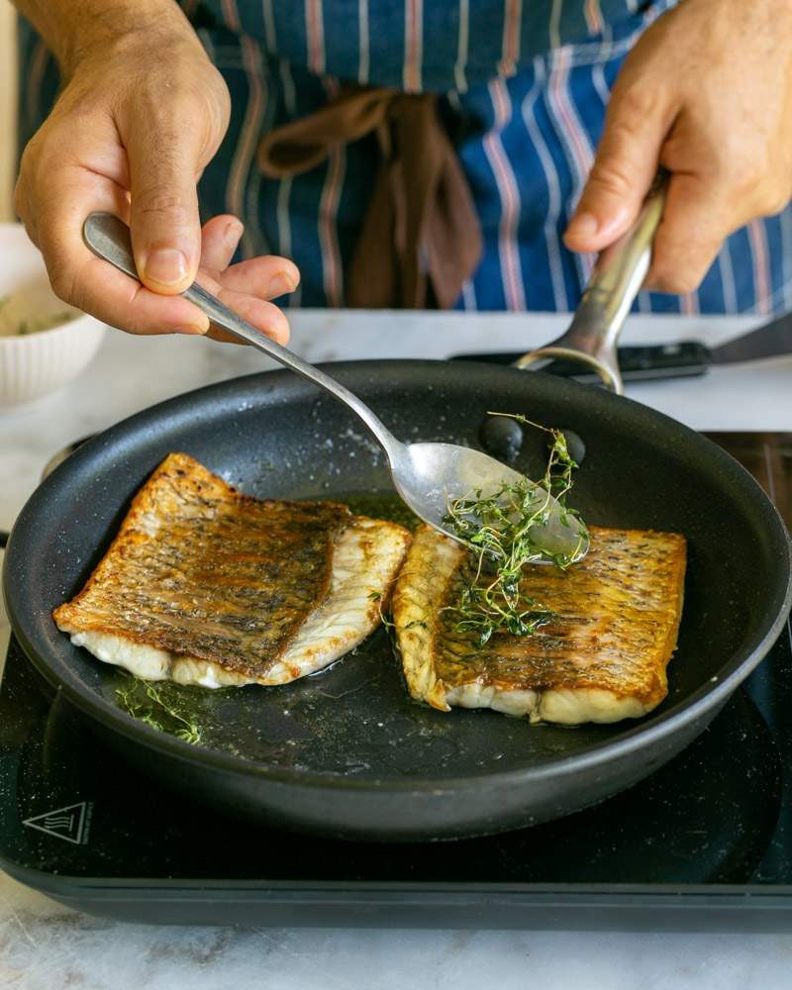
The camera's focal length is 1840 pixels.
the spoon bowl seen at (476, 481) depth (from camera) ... 0.631 m
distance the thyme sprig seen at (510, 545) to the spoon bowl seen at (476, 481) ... 0.040 m
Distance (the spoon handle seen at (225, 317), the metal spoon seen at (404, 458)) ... 0.088 m
